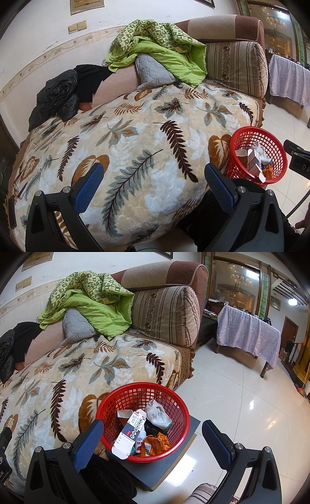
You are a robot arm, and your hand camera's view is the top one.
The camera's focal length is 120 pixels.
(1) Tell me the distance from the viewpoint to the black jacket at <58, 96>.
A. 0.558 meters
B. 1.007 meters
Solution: A
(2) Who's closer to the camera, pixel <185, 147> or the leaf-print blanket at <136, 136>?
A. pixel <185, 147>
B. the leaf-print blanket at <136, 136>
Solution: A
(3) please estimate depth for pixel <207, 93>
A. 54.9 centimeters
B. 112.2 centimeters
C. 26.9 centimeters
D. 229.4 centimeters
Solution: A
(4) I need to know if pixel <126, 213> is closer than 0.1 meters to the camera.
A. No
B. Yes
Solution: A
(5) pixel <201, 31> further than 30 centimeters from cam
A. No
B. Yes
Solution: B
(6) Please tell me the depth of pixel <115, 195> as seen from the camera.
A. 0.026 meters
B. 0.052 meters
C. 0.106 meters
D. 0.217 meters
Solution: D
